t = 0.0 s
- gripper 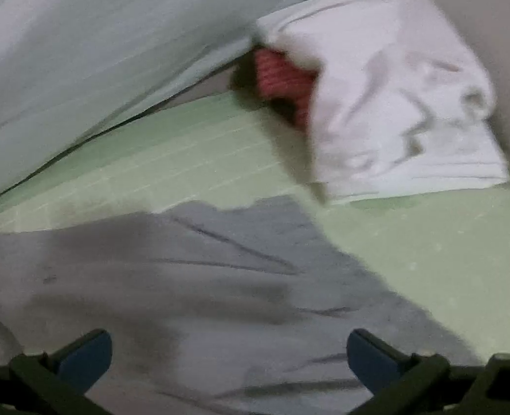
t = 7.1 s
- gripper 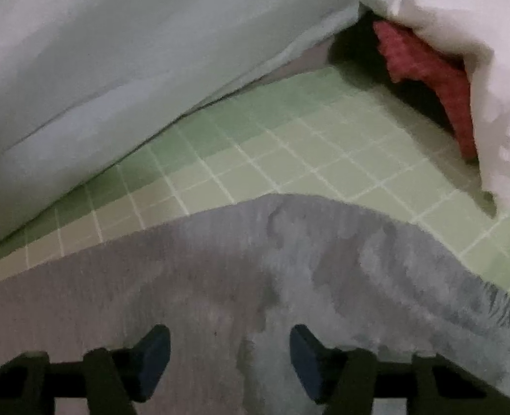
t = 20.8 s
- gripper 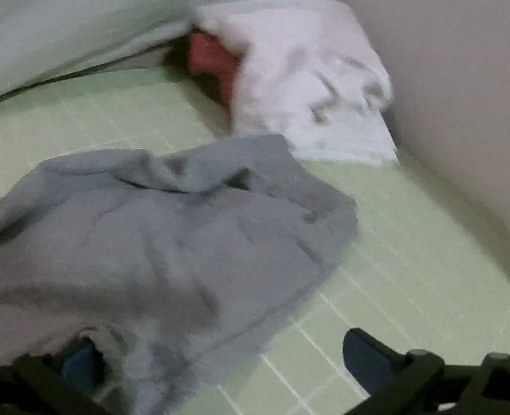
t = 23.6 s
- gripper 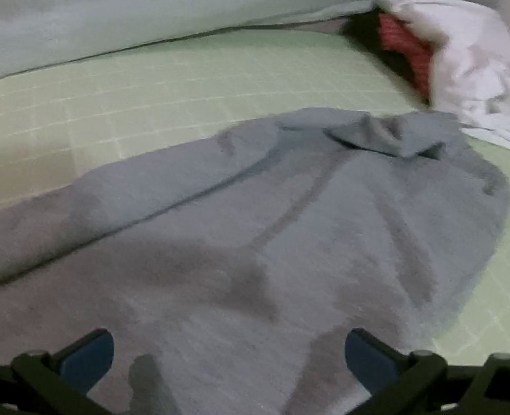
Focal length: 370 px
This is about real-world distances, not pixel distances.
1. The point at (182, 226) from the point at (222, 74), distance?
Just about 251 mm.
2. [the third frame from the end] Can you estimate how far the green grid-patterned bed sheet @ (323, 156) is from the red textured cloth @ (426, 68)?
Best guess: 147 mm.
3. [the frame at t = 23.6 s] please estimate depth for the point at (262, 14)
Close to 491 mm.
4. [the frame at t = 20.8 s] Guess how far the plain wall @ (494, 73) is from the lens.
412 mm, roughly.
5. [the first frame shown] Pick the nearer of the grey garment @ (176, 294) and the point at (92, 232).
The grey garment @ (176, 294).
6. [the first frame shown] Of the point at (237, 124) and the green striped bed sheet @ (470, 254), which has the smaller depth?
That's the green striped bed sheet @ (470, 254).
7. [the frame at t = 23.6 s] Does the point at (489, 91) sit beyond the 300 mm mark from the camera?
Yes
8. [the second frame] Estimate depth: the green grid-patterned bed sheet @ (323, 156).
About 335 mm from the camera.
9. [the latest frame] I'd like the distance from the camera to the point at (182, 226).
The depth is 244 mm.
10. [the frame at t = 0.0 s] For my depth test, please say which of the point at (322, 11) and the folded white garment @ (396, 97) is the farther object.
It would be the point at (322, 11).
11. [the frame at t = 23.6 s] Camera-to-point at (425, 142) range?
352 mm or so.
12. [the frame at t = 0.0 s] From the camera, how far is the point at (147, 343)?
Maybe 228 mm.
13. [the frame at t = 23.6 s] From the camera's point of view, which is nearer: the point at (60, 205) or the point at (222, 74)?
I'd say the point at (60, 205).
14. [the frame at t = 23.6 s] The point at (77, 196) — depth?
Depth: 245 mm.
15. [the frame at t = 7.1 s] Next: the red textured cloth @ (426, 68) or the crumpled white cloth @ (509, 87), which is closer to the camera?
Looks like the crumpled white cloth.
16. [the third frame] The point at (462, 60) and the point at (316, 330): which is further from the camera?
The point at (462, 60), it's more distant.
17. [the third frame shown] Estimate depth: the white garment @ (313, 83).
Around 390 mm.
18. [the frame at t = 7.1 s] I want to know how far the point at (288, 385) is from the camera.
About 190 mm from the camera.
